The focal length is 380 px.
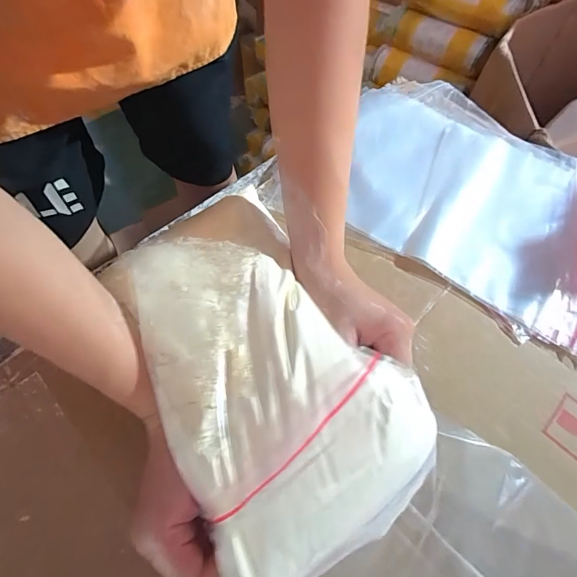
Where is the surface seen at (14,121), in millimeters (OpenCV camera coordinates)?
(-298, -182, 409)

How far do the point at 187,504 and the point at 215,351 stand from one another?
96 mm

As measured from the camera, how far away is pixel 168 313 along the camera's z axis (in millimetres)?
285

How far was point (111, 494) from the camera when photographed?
0.31 metres

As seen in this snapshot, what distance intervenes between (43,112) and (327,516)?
475 millimetres

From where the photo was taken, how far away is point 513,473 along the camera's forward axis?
0.29 m

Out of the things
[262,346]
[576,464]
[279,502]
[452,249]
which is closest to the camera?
[279,502]

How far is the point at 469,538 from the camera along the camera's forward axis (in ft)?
0.96

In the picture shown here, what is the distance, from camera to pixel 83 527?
11.68 inches

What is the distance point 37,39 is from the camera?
359 millimetres

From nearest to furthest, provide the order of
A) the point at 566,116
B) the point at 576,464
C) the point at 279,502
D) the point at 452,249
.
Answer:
the point at 279,502 → the point at 576,464 → the point at 452,249 → the point at 566,116

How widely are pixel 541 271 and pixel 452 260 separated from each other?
0.09 meters

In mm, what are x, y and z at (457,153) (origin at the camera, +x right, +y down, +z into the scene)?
(217, -174, 482)

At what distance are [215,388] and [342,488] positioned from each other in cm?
9.6

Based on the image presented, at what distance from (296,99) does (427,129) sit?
0.959 ft

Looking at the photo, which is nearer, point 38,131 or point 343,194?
point 343,194

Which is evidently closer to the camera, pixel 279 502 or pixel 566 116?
pixel 279 502

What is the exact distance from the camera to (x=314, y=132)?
0.29 meters

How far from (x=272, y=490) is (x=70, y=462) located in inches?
7.77

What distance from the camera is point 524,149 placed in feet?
1.60

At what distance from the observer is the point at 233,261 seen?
0.981ft

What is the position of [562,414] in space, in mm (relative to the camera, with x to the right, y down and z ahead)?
(243, 110, 343)
